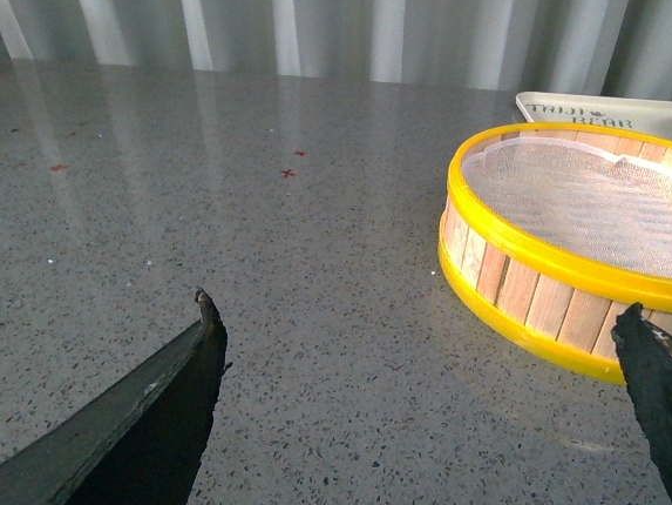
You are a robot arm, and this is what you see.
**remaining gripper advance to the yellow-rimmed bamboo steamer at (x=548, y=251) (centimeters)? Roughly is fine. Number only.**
12

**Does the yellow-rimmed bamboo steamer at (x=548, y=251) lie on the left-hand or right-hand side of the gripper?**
right

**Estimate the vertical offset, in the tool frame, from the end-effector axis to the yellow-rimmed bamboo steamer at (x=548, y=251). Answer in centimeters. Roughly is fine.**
down by 6

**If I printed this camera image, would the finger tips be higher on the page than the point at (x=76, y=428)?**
yes

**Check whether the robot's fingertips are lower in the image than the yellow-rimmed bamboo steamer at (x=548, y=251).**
yes

